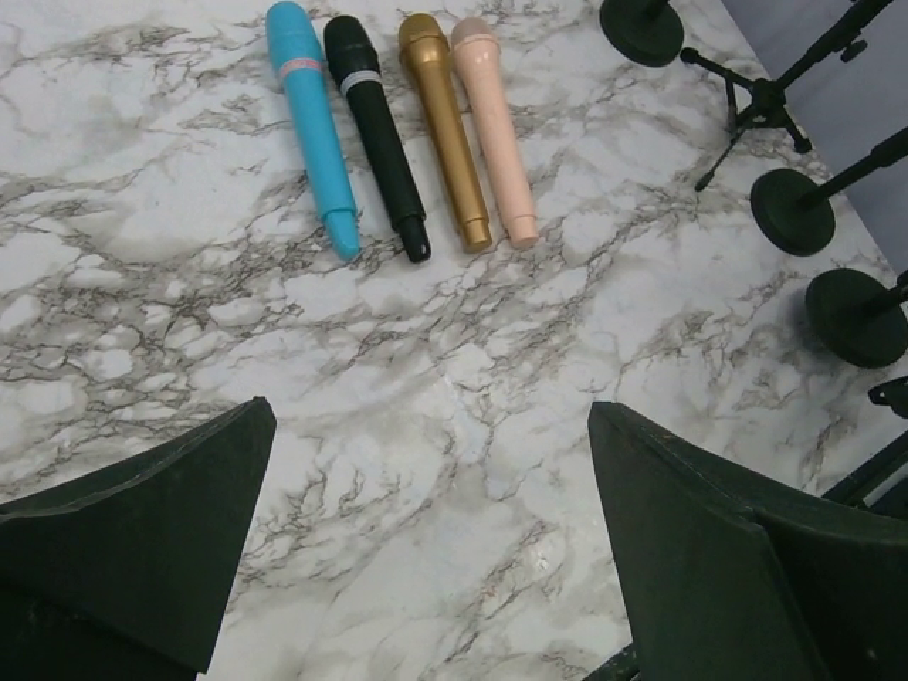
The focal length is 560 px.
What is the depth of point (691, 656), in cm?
8.6
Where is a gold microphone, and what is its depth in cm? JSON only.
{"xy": [423, 43], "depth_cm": 50.9}
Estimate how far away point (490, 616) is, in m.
0.41
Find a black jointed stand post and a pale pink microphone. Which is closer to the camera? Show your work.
Black jointed stand post: at (644, 29), depth ≈ 65.0 cm
Pale pink microphone: at (477, 53), depth ≈ 52.6 cm
Comparison: 52.6 < 65.0
Answer: pale pink microphone
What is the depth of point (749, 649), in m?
0.07
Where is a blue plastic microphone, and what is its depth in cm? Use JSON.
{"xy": [294, 50], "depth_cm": 46.8}
